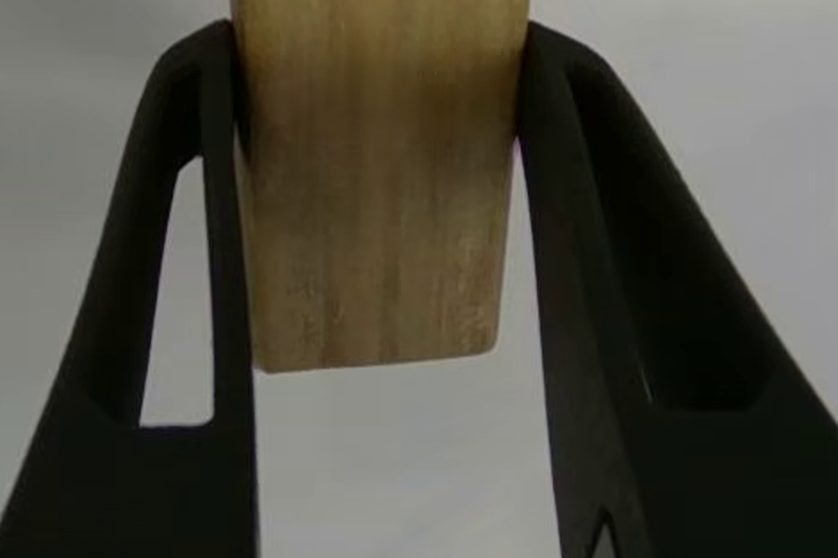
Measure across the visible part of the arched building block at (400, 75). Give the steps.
Actual span ~ 2.7 cm
Edges: (245, 83), (519, 69)
Span in pixels = sqrt((519 - 245)**2 + (83 - 69)**2) = 274 px
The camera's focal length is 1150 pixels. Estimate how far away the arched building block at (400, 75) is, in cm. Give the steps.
Depth = focal length * actual span / span in pixels = 1150 * 2.7 / 274 = 11.3 cm
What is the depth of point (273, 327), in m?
0.124
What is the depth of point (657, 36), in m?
0.222
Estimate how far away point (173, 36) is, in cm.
20.2
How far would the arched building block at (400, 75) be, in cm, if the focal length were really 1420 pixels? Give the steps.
Depth = focal length * actual span / span in pixels = 1420 * 2.7 / 274 = 14.0 cm
